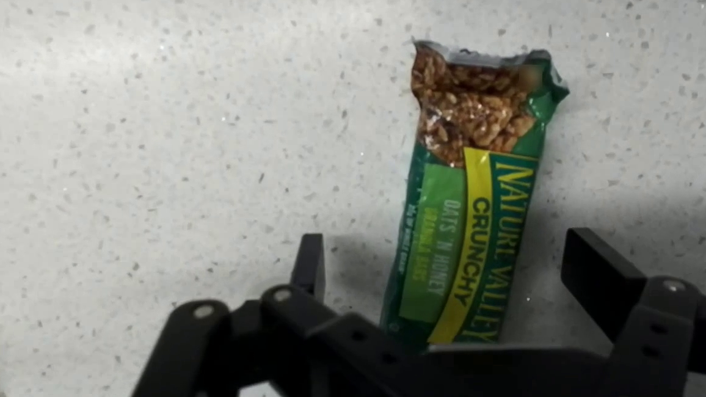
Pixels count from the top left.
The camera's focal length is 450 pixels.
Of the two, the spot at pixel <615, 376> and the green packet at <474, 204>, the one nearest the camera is the spot at pixel <615, 376>.
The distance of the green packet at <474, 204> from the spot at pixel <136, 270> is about 0.136 metres.
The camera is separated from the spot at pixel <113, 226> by 0.181 metres.
